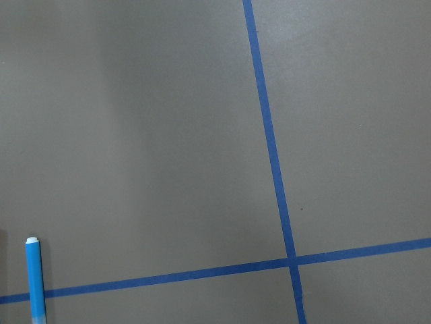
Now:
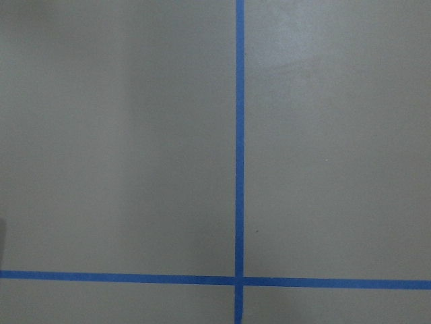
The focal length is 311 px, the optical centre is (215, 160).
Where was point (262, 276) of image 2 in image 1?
[315, 253]
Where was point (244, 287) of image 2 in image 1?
[299, 266]
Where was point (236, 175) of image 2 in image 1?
[270, 156]
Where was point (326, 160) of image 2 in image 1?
[361, 124]
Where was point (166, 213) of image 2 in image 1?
[206, 206]
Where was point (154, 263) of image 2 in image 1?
[203, 258]
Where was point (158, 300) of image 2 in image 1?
[214, 294]
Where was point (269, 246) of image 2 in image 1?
[317, 221]
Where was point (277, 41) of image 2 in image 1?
[288, 13]
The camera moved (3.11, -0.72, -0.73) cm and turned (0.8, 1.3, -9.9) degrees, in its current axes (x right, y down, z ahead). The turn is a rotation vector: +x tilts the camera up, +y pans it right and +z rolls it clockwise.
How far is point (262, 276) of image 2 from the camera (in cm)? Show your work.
Same point in image 1: (315, 253)
Lens distortion: small
Without the rotation = (315, 253) rotated by (-0.8, -1.3, 9.9) degrees = (290, 272)
Shift in x = 290 − 262 = 28 px
Pixels from centre = 290 − 215 = 75 px
Depth = (focal length × move right − pixels from centre × move ahead) ÷ shift = (311 × 3.11 − 75 × (-0.73)) ÷ 28 = (967.21 − (-54.75)) ÷ 28 = 1021.96 ÷ 28 = 36.5 cm
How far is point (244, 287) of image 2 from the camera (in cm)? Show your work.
Same point in image 1: (299, 266)
Lens distortion: small
Without the rotation = (299, 266) rotated by (-0.8, -1.3, 9.9) degrees = (272, 283)
Shift in x = 272 − 244 = 28 px
Pixels from centre = 272 − 215 = 57 px
Depth = (focal length × move right − pixels from centre × move ahead) ÷ shift = (311 × 3.11 − 57 × (-0.73)) ÷ 28 = (967.21 − (-41.61)) ÷ 28 = 1008.82 ÷ 28 = 36.0 cm
